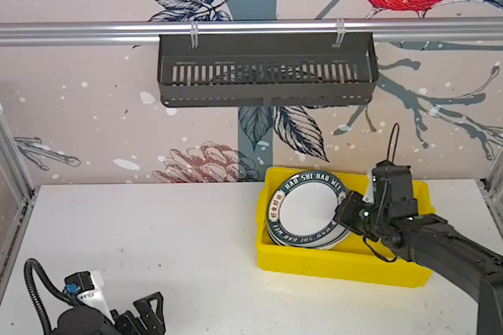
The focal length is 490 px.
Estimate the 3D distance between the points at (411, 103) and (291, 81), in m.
0.286
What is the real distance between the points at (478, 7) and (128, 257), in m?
0.880
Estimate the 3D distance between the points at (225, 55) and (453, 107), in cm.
55.4
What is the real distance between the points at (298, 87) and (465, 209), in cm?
51.5
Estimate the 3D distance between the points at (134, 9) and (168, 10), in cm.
6.7
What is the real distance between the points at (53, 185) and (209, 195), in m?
0.403
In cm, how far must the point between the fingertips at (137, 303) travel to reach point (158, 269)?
26.0
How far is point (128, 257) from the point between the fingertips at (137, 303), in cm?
29.5
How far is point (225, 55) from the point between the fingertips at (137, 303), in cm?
49.9
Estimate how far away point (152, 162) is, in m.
1.243
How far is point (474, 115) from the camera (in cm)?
114.2
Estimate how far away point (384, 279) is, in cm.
107.5
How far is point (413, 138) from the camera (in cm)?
119.7
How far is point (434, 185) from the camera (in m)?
1.250
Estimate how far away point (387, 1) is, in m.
0.958
